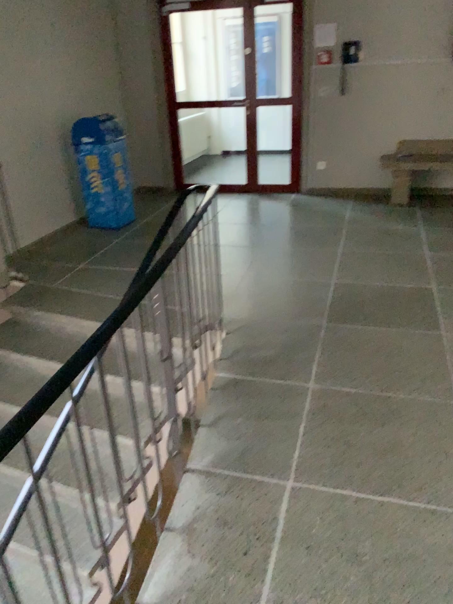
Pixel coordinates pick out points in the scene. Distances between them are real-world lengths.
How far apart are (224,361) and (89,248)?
2364 mm

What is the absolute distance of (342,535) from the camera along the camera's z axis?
175cm

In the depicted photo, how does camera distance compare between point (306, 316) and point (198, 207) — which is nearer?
point (198, 207)

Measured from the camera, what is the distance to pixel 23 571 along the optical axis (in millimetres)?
2633

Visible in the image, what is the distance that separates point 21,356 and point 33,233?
5.39ft

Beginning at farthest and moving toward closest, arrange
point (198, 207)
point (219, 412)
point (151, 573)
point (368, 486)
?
point (198, 207) → point (219, 412) → point (368, 486) → point (151, 573)

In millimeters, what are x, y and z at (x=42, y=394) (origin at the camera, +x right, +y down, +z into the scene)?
(-315, 170, 863)

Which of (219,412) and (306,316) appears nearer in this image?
(219,412)

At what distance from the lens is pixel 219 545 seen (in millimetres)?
1745

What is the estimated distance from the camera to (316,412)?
2377mm

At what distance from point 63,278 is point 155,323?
1621 millimetres

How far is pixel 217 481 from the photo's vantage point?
201 cm

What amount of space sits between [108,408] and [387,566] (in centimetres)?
176

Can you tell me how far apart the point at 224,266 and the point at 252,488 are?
2367 millimetres

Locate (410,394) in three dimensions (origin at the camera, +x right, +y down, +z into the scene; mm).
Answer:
(908, 484, 2459)

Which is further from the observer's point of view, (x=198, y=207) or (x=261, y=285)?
(x=261, y=285)

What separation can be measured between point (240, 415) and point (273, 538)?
0.70 metres

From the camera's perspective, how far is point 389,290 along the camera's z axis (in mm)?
3523

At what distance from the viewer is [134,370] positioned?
2920 mm

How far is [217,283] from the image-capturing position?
11.0 ft

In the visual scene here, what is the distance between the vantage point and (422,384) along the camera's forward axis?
8.27 feet

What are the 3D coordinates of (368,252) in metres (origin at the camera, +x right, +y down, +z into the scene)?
(1.20, -0.36, 4.22)

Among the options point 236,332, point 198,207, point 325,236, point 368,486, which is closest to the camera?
point 368,486
